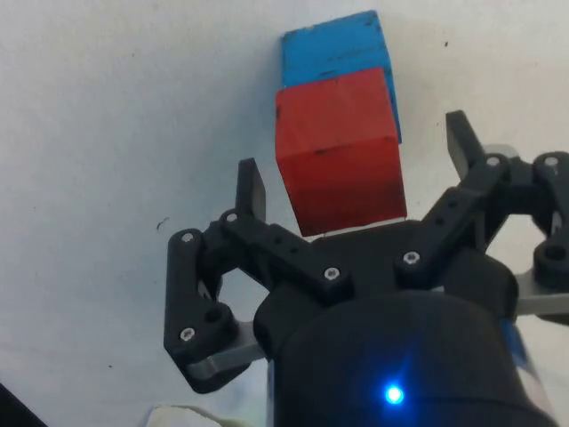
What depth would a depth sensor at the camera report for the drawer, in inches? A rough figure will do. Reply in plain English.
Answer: I can't see the drawer here.
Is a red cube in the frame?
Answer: yes
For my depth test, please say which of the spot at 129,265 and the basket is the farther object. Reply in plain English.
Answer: I don't see any basket in this image.
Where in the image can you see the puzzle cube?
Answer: I don't see the puzzle cube anywhere in the frame.
